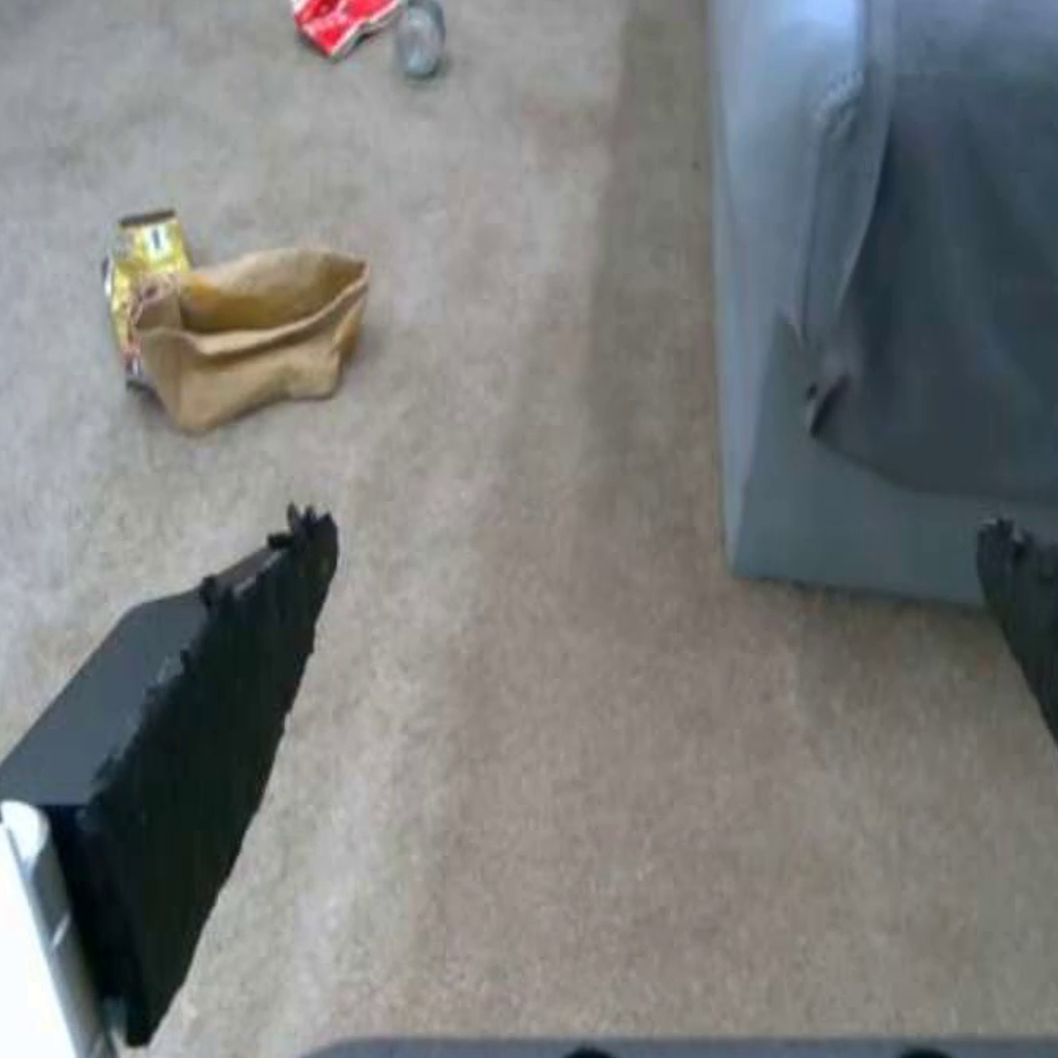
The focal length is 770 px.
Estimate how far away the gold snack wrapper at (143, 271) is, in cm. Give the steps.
Physical size ≈ 13.8 cm
Edges: (117, 348), (164, 211)
Size in pixels = sqrt((164 - 117)^2 + (348 - 211)^2) = 145 px
Distance = focal length * physical size / size in pixels = 770 * 13.8 / 145 = 73.3 cm
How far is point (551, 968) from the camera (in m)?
0.404
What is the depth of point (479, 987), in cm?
39.8
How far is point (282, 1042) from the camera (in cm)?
38.0
